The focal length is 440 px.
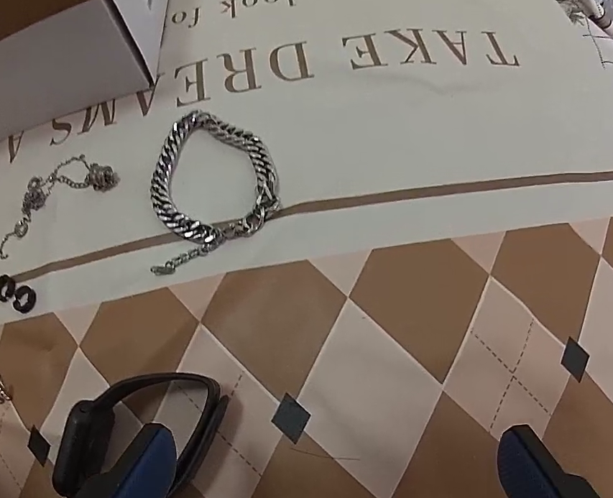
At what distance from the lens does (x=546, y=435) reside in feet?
0.493

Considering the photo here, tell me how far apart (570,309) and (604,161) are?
8.7cm

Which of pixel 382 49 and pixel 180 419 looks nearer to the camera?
pixel 180 419

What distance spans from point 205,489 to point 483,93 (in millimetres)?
226

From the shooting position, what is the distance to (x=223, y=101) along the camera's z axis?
0.215 metres

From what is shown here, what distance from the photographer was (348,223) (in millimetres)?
187

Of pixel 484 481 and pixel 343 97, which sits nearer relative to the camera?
pixel 484 481

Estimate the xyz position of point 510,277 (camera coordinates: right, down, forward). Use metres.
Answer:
(0.086, 0.010, 0.174)

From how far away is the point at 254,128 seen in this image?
208 mm

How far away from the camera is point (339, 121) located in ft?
0.673

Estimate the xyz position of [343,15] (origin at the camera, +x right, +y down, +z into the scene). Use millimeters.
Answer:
(19, -137, 232)

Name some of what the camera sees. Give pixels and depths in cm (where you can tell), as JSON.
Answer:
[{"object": "smartwatch", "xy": [139, 416]}, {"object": "round table", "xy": [411, 323], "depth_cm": 17.1}]

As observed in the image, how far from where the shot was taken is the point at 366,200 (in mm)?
190

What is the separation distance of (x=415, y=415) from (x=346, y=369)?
0.032 metres

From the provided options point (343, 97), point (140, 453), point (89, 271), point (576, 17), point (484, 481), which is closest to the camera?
point (140, 453)

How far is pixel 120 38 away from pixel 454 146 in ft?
0.557

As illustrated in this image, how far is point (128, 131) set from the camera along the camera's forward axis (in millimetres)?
215

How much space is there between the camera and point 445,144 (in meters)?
0.198
